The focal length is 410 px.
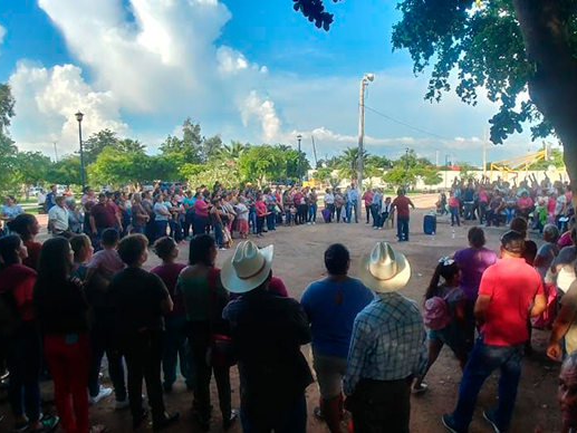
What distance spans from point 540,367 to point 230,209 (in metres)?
10.7

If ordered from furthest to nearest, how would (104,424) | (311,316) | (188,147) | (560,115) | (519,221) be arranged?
1. (188,147)
2. (519,221)
3. (104,424)
4. (311,316)
5. (560,115)

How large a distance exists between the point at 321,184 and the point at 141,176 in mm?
27998

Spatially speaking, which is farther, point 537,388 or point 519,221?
point 519,221

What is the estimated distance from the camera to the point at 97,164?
50001mm

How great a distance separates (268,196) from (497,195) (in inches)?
398

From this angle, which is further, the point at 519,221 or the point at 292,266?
the point at 292,266

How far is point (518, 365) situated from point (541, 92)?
86.7 inches

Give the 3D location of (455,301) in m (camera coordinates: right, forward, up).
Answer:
(1.60, 3.84, -0.82)

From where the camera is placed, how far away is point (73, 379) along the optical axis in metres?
3.44

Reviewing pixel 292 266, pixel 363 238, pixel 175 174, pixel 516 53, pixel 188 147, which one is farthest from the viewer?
pixel 188 147

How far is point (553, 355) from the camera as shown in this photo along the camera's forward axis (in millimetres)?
3201

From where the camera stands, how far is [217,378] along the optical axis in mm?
3658

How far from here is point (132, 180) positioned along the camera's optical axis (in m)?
49.0

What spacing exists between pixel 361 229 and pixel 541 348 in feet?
39.7

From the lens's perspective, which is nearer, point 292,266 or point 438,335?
point 438,335

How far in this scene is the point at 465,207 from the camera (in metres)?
19.3

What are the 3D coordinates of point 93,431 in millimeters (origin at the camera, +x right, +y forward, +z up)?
(-1732, 3718, -1911)

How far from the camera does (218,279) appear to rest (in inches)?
140

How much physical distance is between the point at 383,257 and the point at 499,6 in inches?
283

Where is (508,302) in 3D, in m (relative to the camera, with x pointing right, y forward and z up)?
(1.77, 3.21, -0.70)

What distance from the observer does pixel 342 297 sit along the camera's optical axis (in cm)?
303

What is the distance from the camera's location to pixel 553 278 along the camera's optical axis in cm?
460
